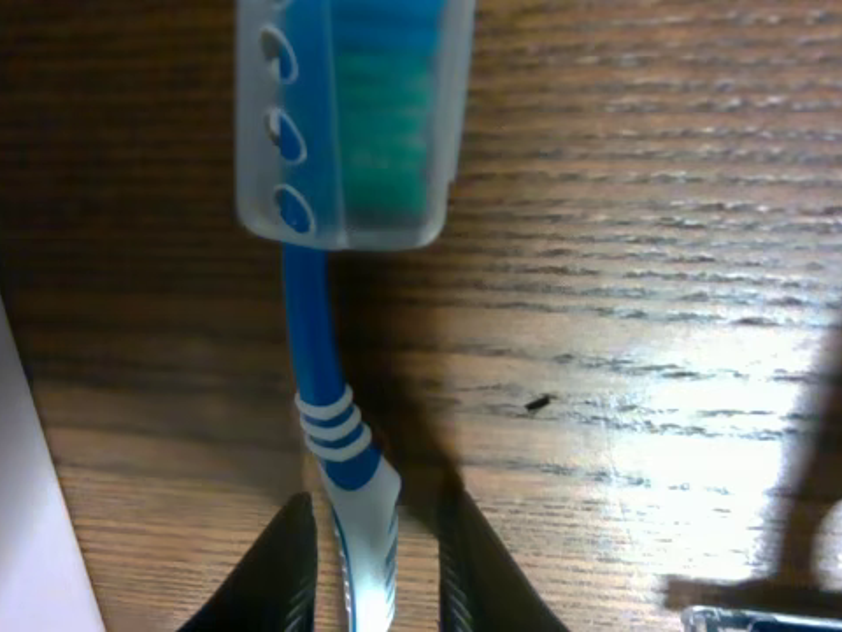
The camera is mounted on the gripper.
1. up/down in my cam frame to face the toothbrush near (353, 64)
up
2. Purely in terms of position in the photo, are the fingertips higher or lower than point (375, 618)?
higher
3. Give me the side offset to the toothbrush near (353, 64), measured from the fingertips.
left: 0.1 centimetres
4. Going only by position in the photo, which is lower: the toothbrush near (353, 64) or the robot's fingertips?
the robot's fingertips
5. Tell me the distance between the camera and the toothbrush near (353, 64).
6.3 centimetres
